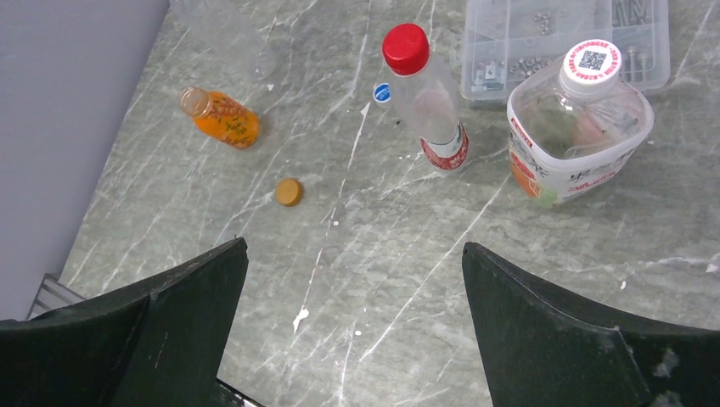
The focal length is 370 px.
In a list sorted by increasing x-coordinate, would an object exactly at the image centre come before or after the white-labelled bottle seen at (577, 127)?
before
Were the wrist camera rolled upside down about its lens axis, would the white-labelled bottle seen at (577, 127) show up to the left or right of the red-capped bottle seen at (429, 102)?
left
